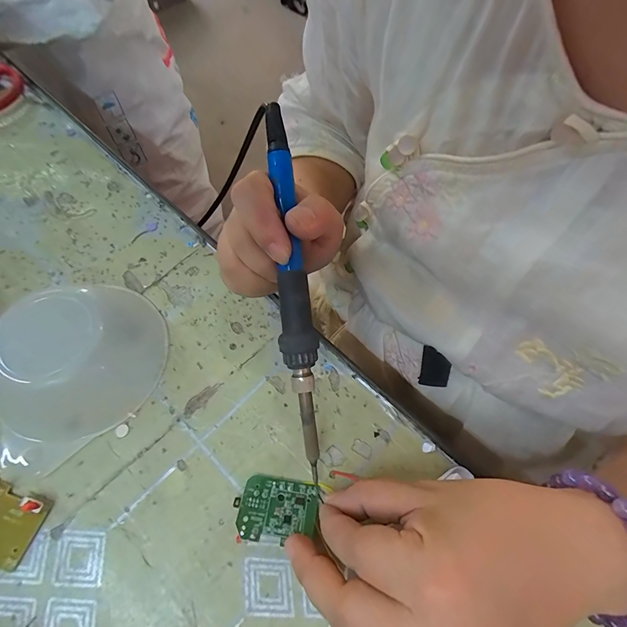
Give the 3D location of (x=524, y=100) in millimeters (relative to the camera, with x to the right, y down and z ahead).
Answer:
(98, -99, 160)

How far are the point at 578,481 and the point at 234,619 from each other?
18.4 centimetres

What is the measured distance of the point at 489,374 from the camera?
0.782 feet

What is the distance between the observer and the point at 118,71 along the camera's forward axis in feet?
1.882

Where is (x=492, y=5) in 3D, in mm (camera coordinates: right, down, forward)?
(79, -136, 153)

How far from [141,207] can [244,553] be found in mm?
269

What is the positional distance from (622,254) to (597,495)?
4.32 inches

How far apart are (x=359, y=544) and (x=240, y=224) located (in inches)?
6.22

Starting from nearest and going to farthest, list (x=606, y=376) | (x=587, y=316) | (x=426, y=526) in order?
(x=426, y=526), (x=587, y=316), (x=606, y=376)

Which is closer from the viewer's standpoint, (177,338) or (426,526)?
(426,526)

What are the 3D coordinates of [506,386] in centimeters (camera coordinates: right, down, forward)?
(13.3, 5.1, 23.8)

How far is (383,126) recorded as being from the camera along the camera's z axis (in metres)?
0.213

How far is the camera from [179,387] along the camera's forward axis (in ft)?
0.752

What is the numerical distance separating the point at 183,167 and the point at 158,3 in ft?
3.817

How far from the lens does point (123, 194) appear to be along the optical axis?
30.1 cm

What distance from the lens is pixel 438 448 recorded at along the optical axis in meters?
0.216

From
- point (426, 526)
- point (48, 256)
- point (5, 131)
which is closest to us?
point (426, 526)

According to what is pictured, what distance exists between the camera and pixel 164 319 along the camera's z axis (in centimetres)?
24.9

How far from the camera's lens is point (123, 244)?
0.277 meters

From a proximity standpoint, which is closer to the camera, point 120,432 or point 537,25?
point 537,25

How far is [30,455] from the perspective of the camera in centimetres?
20.6

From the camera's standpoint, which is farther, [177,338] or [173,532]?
[177,338]

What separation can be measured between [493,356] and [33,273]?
34.3 centimetres
